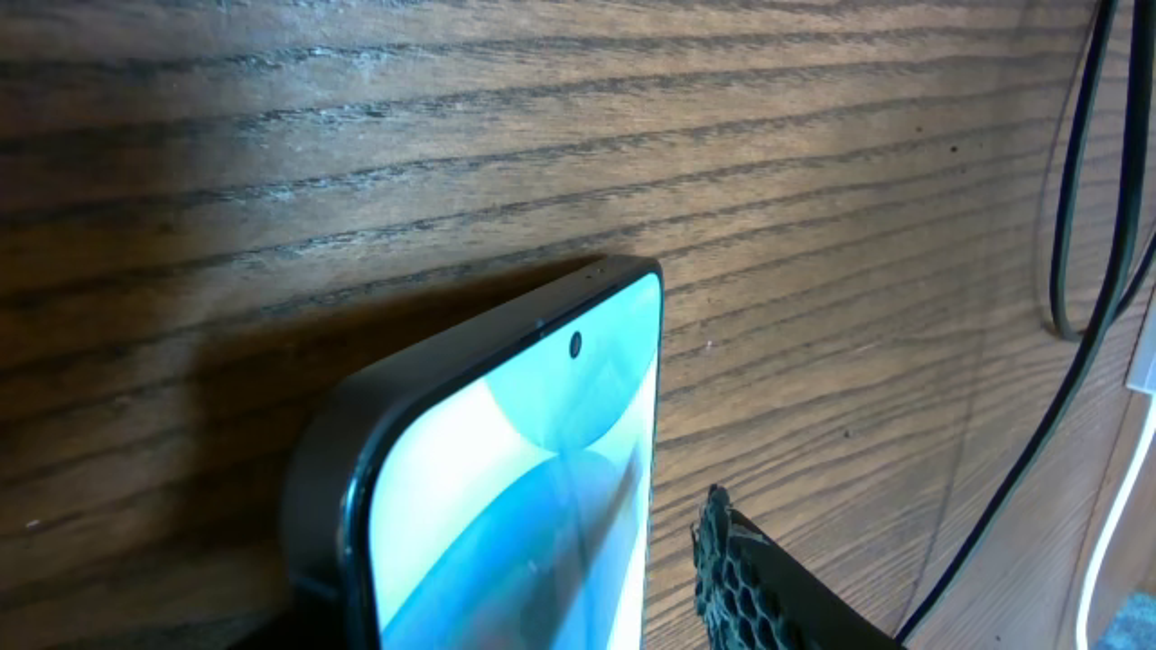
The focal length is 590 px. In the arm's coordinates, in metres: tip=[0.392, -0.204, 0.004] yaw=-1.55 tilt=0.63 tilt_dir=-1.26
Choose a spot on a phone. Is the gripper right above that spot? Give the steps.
Phone: pixel (466, 497)
Where the gripper would land: (573, 533)
Gap right in the picture ≈ -0.026 m
Gap up in the picture ≈ 0.024 m
Picture right, in the arm's axes = (cos(yaw), sin(yaw)) = (cos(-1.55), sin(-1.55)) = (0.021, -1.000)
Picture up, in the arm's axes = (-sin(yaw), cos(yaw)) = (1.000, 0.021)
Move = gap right * picture right + gap up * picture up = -0.026 * (0.021, -1.000) + 0.024 * (1.000, 0.021) = (0.023, 0.027) m
Goal = tip + move = (0.392, -0.204) + (0.023, 0.027) = (0.415, -0.177) m
Distance to move = sqrt(0.023^2 + 0.027^2) = 0.035 m
Lined up (within 0.02 m)? 0.035 >= 0.02, so no
